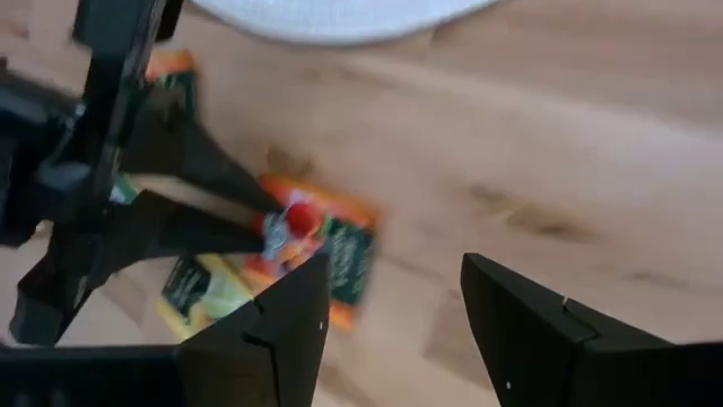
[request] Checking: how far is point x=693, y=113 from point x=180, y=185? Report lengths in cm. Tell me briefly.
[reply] I'd say 26.1 cm.
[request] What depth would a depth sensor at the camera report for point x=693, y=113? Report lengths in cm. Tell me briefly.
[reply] That's 13.1 cm.
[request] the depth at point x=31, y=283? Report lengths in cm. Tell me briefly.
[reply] 17.2 cm, roughly.
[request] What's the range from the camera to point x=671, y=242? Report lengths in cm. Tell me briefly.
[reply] It's about 13.7 cm away.
